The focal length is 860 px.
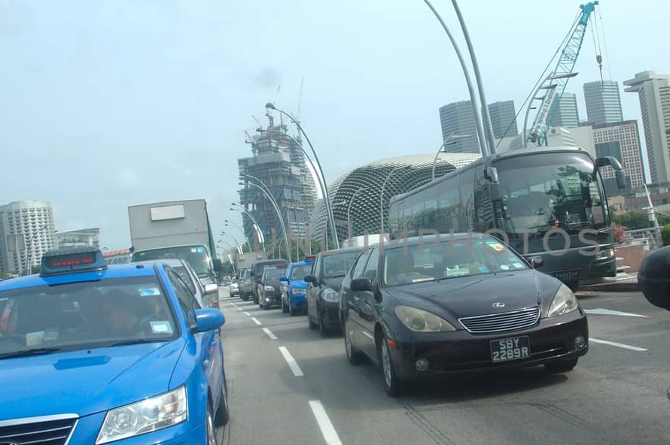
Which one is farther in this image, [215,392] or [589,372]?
[589,372]

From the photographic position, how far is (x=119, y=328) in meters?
5.80

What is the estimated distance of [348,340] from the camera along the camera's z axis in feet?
36.1

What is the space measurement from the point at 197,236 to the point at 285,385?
20.6 meters

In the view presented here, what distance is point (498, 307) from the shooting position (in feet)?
24.2

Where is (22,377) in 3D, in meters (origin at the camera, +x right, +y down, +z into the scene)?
(-1.67, 0.84, 4.81)

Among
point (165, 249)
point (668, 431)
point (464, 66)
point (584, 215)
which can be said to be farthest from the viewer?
point (165, 249)

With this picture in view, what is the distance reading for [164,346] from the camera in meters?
5.40

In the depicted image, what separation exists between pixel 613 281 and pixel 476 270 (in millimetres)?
12206

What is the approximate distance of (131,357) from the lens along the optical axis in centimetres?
509

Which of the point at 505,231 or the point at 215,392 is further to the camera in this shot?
the point at 505,231

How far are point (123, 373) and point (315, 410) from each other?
3407mm

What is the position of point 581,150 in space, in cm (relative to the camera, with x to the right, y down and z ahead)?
(554, -162, 1886)

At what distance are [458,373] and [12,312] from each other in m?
3.63

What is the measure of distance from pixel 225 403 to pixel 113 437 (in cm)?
366

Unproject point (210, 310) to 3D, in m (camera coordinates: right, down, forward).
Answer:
(-0.89, 0.64, 6.31)

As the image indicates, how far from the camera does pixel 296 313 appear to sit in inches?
963

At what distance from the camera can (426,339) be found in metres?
7.41

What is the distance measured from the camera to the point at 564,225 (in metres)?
18.2

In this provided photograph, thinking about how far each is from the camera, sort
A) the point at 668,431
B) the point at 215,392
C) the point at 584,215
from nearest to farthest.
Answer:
the point at 668,431 → the point at 215,392 → the point at 584,215

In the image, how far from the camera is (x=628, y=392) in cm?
697

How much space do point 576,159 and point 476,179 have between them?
2.33m
